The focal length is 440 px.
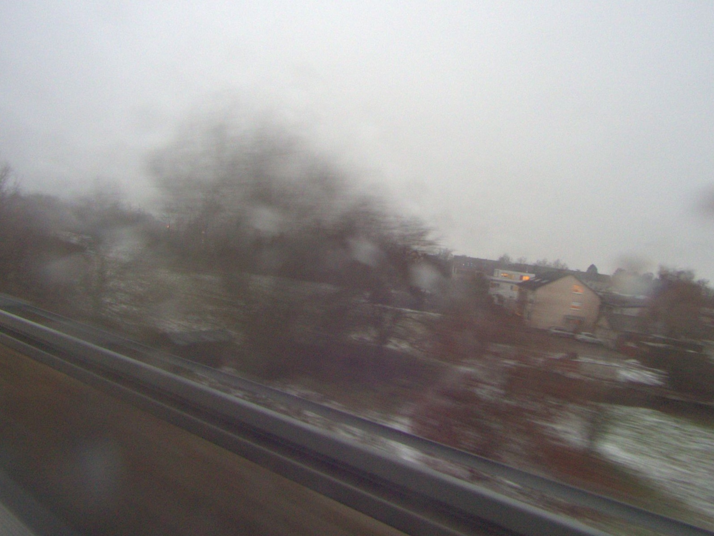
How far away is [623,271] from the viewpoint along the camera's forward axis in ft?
77.4

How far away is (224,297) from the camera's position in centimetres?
1004

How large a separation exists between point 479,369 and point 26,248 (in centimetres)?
1797

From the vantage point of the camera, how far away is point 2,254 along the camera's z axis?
18.3 meters

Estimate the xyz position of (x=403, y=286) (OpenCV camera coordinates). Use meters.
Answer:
(1.23, 0.47, 11.50)

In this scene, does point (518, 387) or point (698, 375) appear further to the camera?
point (698, 375)

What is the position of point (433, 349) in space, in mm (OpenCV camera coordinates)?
(2126, 2166, 12036)

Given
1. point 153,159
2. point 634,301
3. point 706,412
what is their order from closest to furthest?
point 153,159, point 634,301, point 706,412

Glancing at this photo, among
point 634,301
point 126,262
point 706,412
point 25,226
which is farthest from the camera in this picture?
point 706,412

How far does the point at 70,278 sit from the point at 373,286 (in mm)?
16183

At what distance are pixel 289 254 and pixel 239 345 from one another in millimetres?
2444

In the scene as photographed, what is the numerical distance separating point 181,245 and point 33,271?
44.1ft

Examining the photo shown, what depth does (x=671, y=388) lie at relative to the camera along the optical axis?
38.5 meters

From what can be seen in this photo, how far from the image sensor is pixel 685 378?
36.9 meters

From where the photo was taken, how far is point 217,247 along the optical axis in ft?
34.8

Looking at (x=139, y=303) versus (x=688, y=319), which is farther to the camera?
(x=688, y=319)

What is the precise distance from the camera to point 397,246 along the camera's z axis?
11814 millimetres

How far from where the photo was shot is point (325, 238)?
978 centimetres

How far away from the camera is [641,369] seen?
22.0m

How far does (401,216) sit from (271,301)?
3817 millimetres

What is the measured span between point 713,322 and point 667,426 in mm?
10238

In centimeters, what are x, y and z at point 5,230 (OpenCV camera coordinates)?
(-1535, -158, 1992)

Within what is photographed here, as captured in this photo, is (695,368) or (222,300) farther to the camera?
(695,368)
